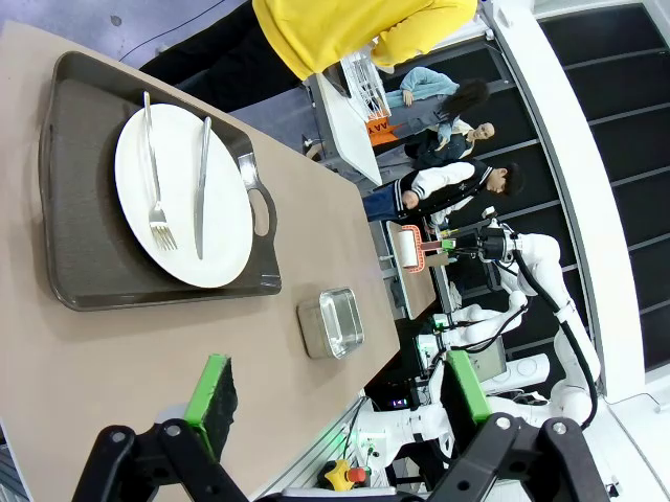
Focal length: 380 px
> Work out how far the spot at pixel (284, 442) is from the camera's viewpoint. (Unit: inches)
Roughly 20.8 in from the viewpoint.
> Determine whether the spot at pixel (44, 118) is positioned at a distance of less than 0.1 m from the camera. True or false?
false
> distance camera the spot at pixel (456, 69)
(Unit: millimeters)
Roughly 3991 mm.
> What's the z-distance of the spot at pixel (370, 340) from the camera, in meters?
1.004 m, roughly.
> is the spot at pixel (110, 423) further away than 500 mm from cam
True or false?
false
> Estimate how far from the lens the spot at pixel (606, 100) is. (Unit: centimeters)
Depth: 324.7 cm.
